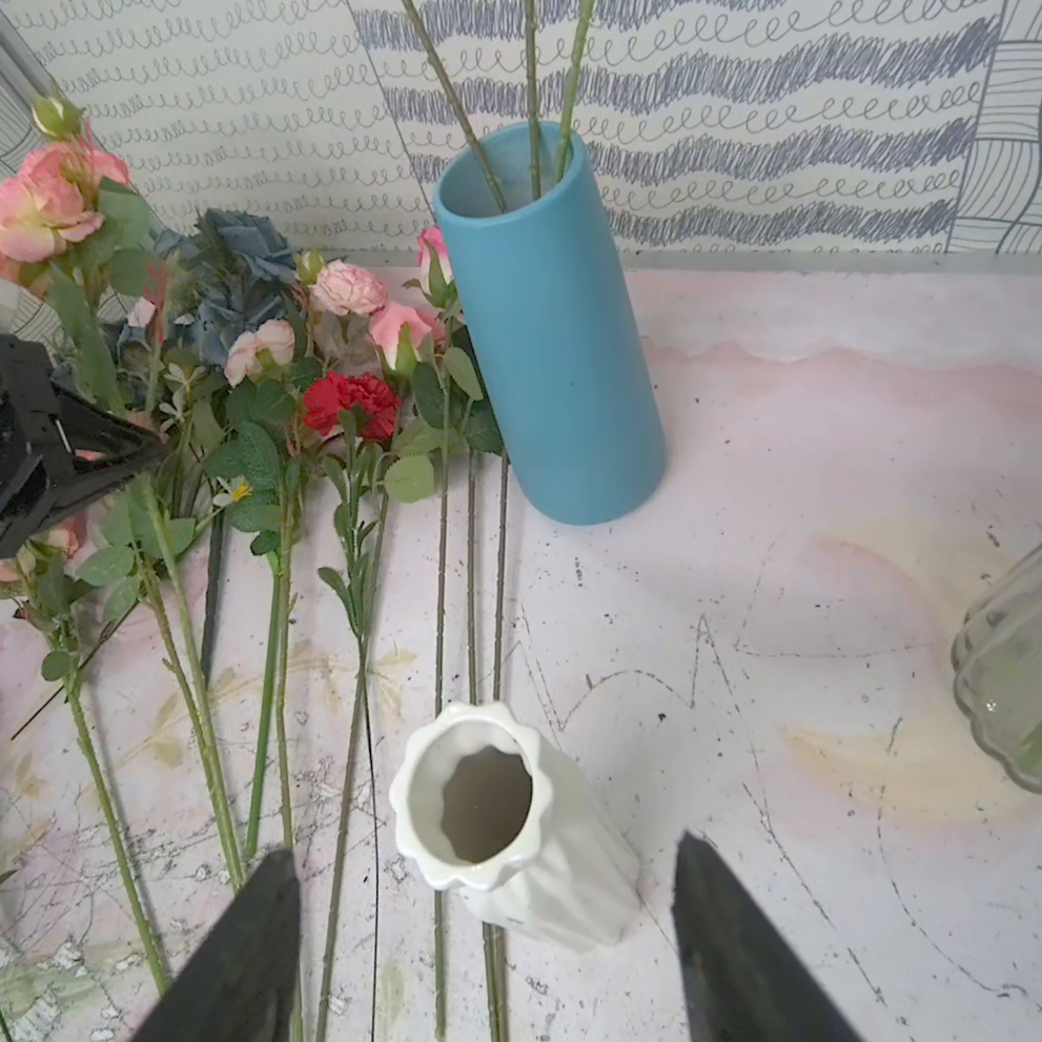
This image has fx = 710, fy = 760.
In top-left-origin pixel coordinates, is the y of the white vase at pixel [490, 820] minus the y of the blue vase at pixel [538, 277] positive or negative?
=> Positive
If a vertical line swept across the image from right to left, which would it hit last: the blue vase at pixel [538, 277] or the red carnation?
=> The red carnation
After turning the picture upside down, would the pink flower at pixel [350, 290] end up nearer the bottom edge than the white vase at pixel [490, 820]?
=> Yes
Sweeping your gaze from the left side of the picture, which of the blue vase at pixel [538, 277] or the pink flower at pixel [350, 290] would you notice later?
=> The blue vase
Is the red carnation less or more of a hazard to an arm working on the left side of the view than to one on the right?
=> More
